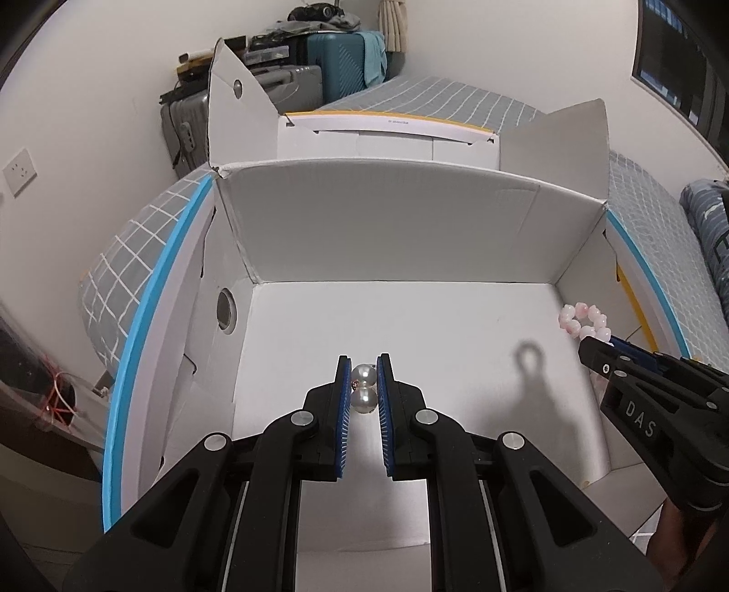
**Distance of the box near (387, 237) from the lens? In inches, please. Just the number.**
8

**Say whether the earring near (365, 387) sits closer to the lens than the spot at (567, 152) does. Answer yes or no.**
Yes.

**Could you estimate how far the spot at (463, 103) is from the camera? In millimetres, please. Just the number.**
746

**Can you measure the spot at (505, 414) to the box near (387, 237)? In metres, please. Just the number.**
0.17

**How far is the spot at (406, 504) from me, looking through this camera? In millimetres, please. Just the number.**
151

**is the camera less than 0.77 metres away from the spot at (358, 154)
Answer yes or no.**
Yes.

